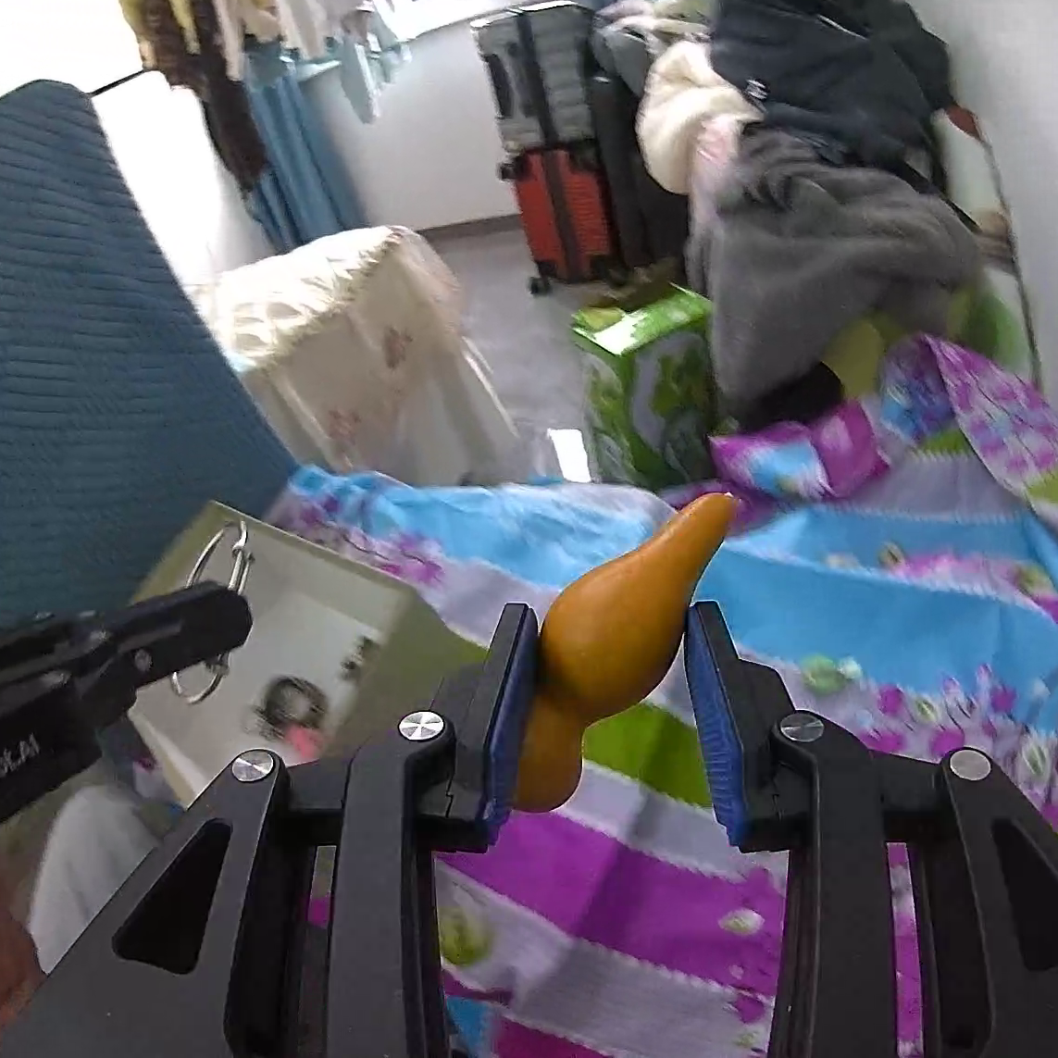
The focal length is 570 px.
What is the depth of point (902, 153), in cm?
54.6
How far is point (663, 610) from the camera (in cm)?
11.4
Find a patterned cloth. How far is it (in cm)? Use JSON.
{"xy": [914, 596], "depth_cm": 31.0}
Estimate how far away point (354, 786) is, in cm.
6.4
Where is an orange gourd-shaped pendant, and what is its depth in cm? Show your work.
Position in the image: (623, 628)
Edges: (546, 613), (667, 674)
Span in the image = √((667 - 546)² + (674 - 613)²) = 136 px
Physical span ≈ 2.8 cm
Distance = focal length · physical span / span in the image = 570 · 2.8 / 136 = 11.7 cm
